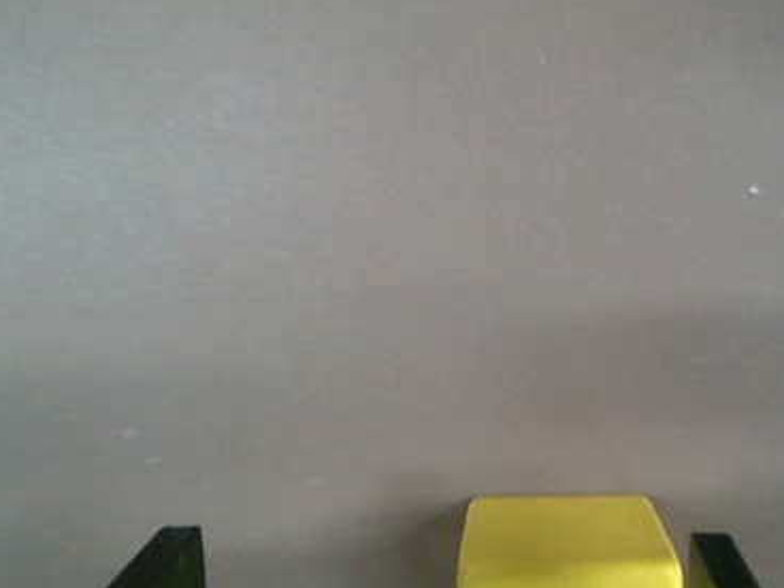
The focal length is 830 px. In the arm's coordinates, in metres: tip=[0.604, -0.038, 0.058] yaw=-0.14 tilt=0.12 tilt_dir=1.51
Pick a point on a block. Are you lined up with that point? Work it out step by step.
Block: at (572, 580)
Where the gripper would land: (468, 473)
Error right in the image: about 0.024 m
Error up in the image: about -0.013 m
Image right, in the arm's axes = (cos(yaw), sin(yaw)) = (cos(-0.14), sin(-0.14)) = (0.990, -0.140)
Image up, in the arm's axes = (-sin(yaw), cos(yaw)) = (0.140, 0.990)
Move = error right * image right + error up * image up = 0.024 * (0.990, -0.140) + (-0.013) * (0.140, 0.990) = (0.022, -0.016) m
Goal = tip + move = (0.604, -0.038) + (0.022, -0.016) = (0.626, -0.054) m
Distance to move = sqrt(0.022^2 + (-0.016)^2) = 0.027 m
Lined up (within 0.02 m)? 0.027 >= 0.02, so no
